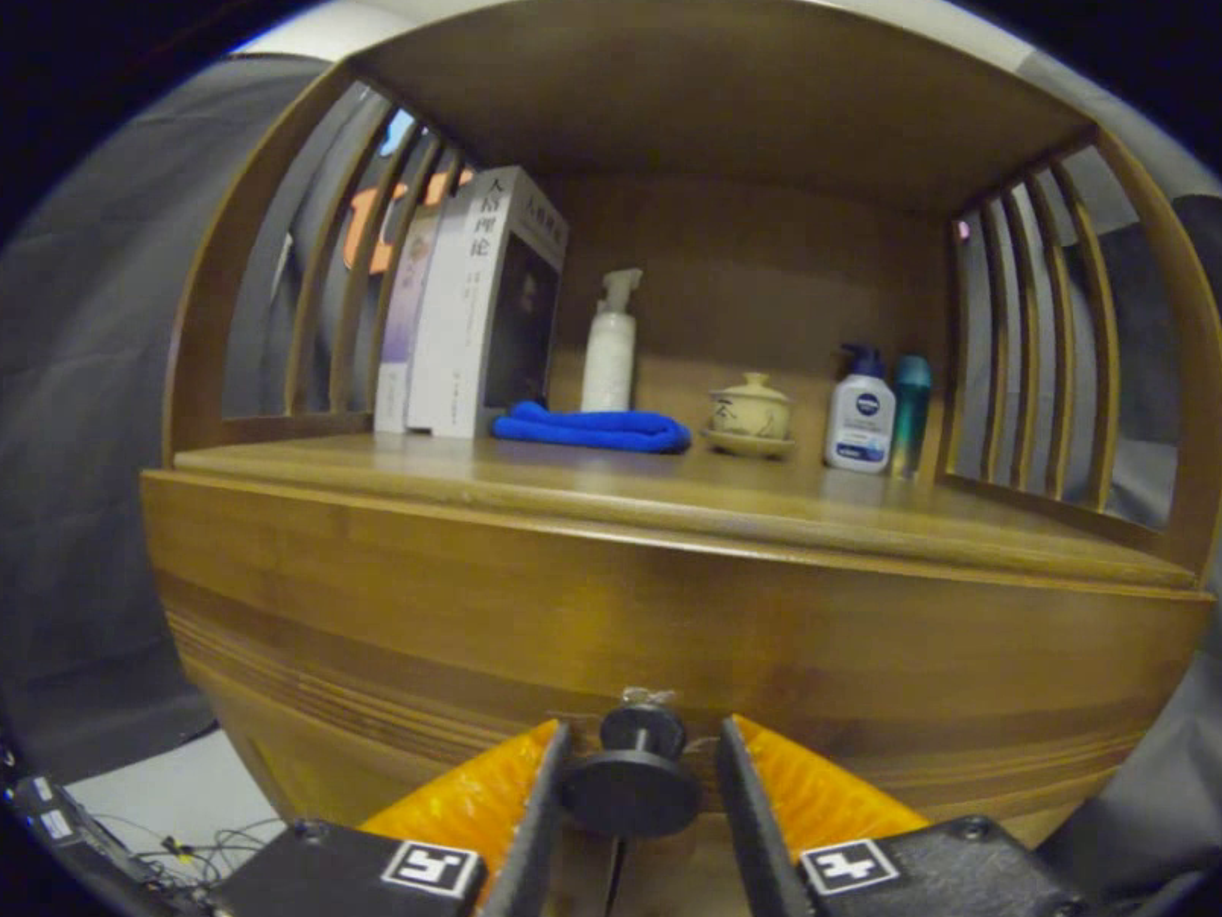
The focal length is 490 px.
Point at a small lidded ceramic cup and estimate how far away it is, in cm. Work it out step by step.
Position in the image: (753, 415)
Opposite edges: (709, 415), (791, 415)
Size in pixels = 791 - 709 = 82 px
Real size: about 7.1 cm
Depth = focal length * real size / size in pixels = 490 * 7.1 / 82 = 42.4 cm
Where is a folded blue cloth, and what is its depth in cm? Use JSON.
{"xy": [595, 429], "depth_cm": 34.6}
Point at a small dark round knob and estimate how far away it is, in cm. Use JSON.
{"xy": [633, 771], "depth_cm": 10.0}
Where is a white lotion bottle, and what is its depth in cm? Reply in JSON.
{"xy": [859, 415], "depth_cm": 42.1}
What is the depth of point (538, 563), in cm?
13.4
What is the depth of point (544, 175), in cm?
40.7
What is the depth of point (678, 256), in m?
0.430
